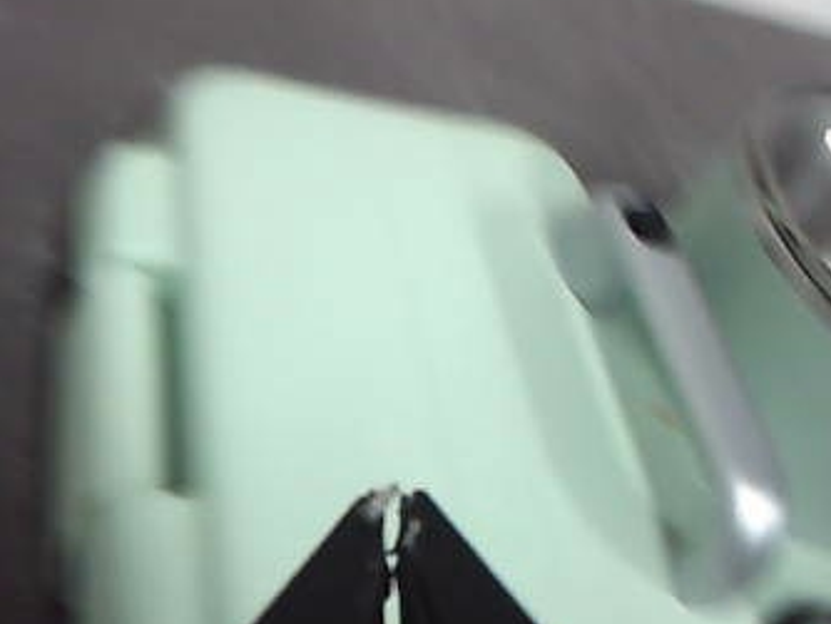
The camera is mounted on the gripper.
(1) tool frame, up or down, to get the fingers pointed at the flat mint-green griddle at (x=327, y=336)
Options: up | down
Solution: down
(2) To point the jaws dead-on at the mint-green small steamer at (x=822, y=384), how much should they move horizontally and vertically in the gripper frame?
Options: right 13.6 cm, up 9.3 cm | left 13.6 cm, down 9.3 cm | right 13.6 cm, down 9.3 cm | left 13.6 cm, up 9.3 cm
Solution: right 13.6 cm, down 9.3 cm
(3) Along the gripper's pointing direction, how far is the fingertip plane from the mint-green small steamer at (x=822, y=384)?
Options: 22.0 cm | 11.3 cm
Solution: 22.0 cm
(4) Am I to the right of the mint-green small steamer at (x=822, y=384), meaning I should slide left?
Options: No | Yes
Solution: No
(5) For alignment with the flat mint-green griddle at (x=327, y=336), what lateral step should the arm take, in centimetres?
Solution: Left 2.0 cm
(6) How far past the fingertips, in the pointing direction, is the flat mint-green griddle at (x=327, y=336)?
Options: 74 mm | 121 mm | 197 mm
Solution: 197 mm
